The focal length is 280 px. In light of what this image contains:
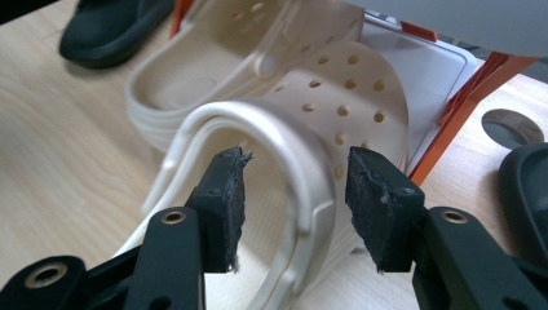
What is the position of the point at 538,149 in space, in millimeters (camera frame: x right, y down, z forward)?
(200, -4, 210)

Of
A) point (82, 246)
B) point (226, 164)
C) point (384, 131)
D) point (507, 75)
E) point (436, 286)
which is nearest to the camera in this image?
point (436, 286)

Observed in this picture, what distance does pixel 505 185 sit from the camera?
20.5cm

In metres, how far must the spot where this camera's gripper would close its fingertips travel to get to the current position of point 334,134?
0.054

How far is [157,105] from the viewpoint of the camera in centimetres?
21.2

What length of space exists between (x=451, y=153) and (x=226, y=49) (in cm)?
21.9

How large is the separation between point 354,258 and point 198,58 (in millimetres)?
202

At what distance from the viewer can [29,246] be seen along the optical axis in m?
0.202

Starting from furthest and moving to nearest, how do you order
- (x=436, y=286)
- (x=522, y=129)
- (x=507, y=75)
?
(x=522, y=129) > (x=507, y=75) > (x=436, y=286)

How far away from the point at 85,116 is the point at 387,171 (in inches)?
11.29

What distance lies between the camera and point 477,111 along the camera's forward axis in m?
0.265

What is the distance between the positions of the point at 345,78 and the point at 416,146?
0.330 feet

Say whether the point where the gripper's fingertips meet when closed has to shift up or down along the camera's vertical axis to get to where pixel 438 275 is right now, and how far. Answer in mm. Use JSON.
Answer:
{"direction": "down", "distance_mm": 22}

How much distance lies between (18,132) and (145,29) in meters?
0.163

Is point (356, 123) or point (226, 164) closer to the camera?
point (226, 164)

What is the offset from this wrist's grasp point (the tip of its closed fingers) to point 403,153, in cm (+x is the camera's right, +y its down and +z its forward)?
(6.7, -0.7, 5.1)

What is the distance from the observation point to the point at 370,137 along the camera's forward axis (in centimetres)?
15.8

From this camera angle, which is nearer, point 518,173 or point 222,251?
point 222,251

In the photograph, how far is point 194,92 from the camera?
0.223 meters

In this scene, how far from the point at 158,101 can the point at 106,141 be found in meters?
0.079

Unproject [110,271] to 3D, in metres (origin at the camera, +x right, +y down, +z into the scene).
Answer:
(-0.037, 0.026, 0.063)

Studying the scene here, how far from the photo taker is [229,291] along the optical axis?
18.3 centimetres

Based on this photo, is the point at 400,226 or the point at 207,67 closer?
the point at 400,226

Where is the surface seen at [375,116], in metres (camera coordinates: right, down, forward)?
(0.060, -0.022, 0.165)

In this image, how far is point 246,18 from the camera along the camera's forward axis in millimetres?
276

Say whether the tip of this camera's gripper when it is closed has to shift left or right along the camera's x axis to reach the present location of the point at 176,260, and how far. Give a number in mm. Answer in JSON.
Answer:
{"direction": "left", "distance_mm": 28}

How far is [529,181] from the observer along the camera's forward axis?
19.9cm
